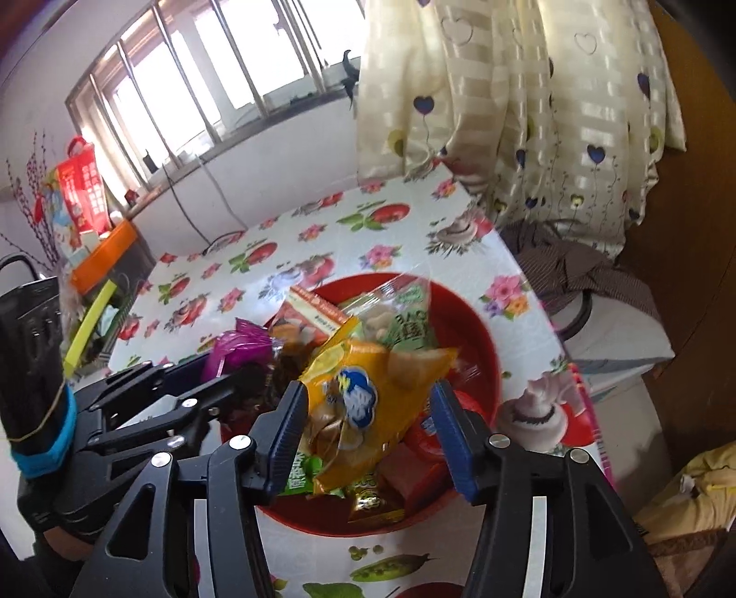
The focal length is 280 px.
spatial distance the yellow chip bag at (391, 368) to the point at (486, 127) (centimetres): 44
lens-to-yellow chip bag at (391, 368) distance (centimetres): 14
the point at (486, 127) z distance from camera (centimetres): 36
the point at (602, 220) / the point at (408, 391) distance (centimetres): 75
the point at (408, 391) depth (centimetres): 13
